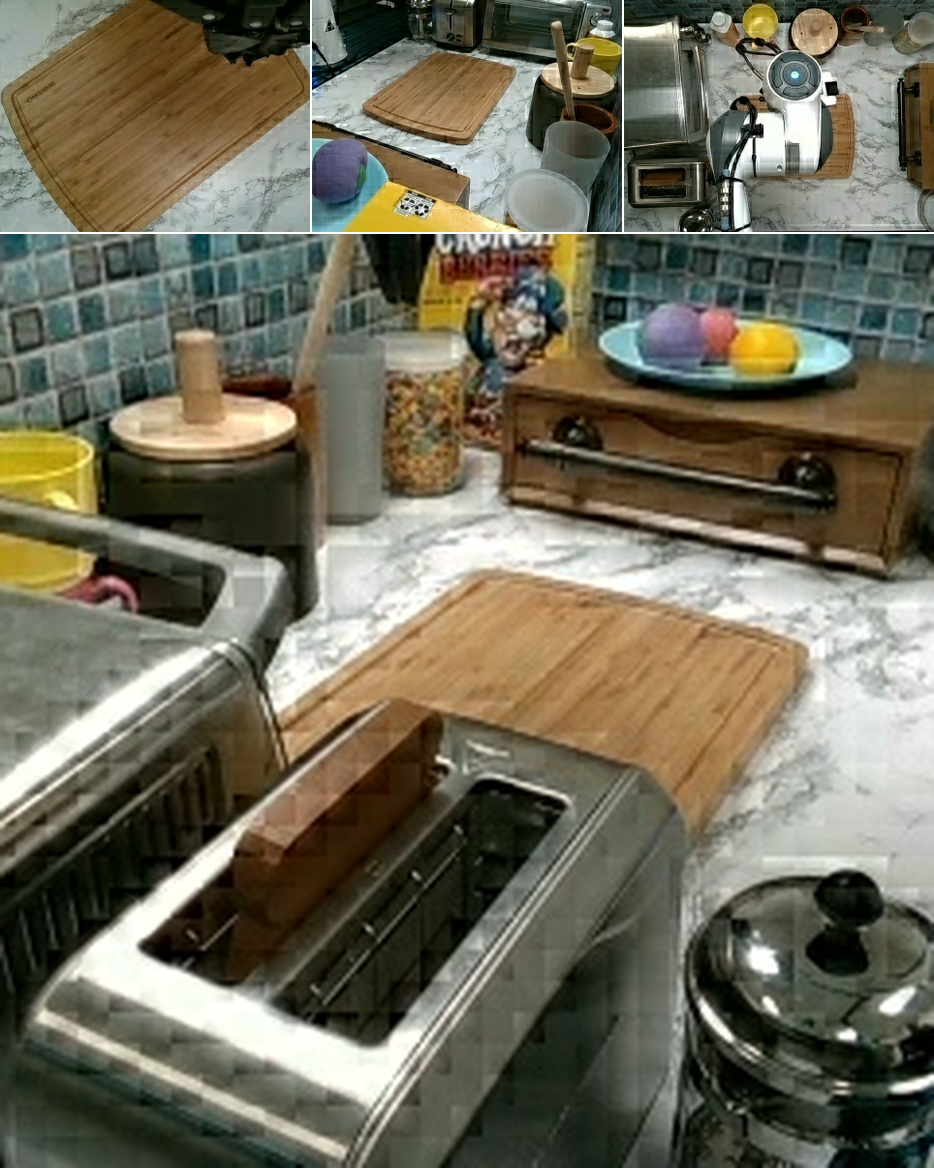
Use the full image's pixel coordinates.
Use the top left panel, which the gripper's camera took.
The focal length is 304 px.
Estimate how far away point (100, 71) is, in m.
0.47
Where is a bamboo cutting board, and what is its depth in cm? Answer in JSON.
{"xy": [155, 122], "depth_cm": 45.6}
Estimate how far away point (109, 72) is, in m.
0.47
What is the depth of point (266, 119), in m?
0.46
